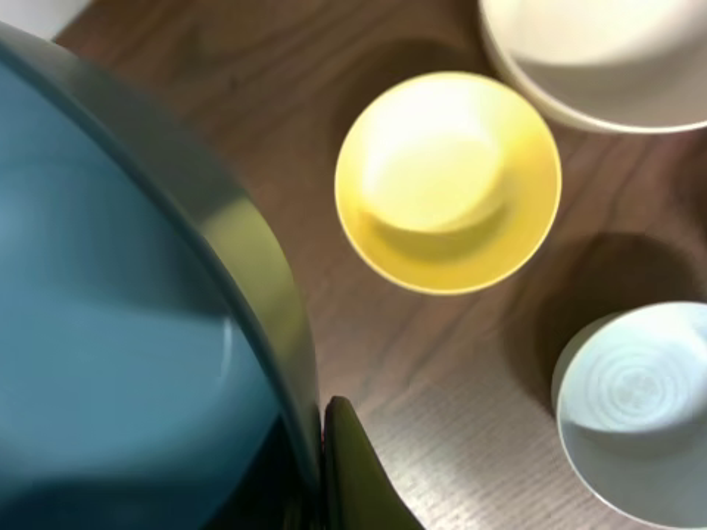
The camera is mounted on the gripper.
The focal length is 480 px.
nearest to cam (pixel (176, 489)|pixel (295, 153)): pixel (176, 489)
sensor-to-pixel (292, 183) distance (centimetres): 31.6
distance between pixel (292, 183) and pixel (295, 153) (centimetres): 2.0
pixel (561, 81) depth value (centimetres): 30.2
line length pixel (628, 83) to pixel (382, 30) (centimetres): 15.2
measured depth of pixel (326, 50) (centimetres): 31.1
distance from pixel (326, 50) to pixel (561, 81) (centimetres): 14.8
